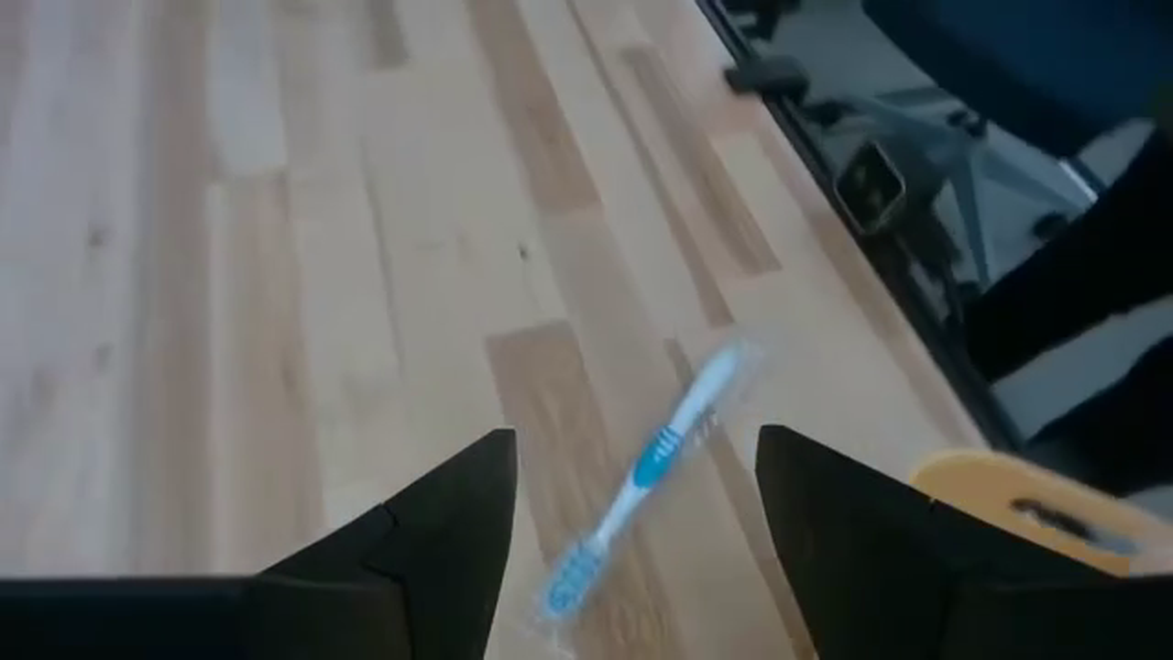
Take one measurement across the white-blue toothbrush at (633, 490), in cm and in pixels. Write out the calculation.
Physical size ≈ 16.5 cm
Endpoints: (547, 617), (736, 342)
Size in the image = sqrt((736 - 547)^2 + (617 - 342)^2) = 334 px
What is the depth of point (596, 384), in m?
0.301
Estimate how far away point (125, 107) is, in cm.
37.1
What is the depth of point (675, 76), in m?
0.427
